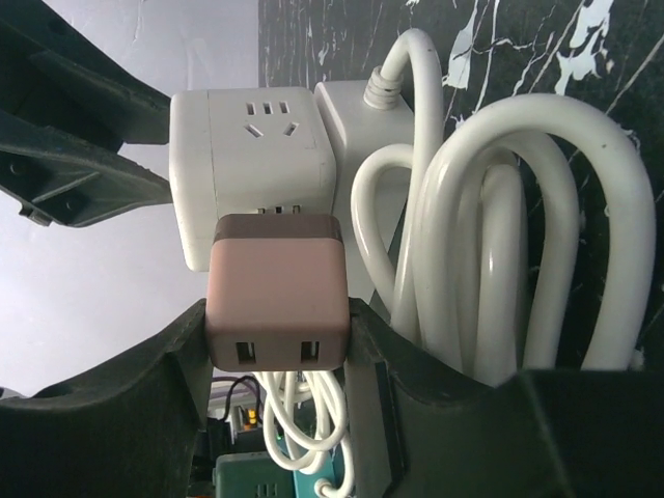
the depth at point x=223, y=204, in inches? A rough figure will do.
Depth: 6 in.
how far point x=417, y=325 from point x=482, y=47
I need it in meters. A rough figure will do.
Straight line: 0.08 m.
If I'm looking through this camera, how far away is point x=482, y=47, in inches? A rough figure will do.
Estimated at 5 in.
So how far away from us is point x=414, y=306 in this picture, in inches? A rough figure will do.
Close to 5 in.
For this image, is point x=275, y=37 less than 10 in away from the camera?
No
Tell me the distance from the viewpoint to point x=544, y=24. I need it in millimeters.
110 mm.
